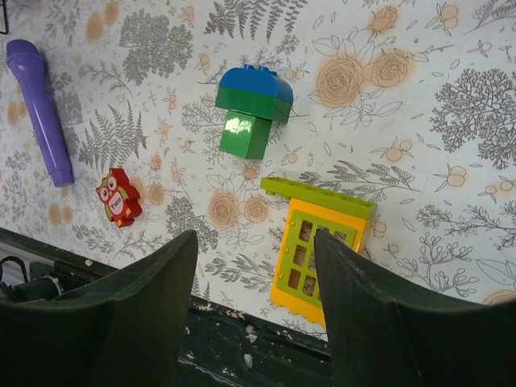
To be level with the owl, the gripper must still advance 183 millimetres.
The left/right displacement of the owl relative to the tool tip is 182 millimetres left.
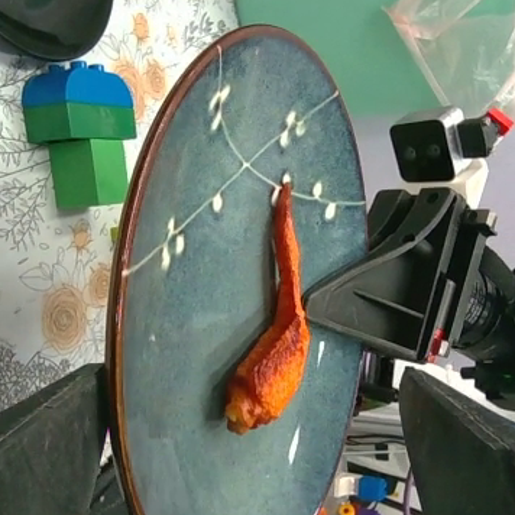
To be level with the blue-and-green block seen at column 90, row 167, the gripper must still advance 191 millimetres.
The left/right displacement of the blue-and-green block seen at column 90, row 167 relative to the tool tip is 99 millimetres left.
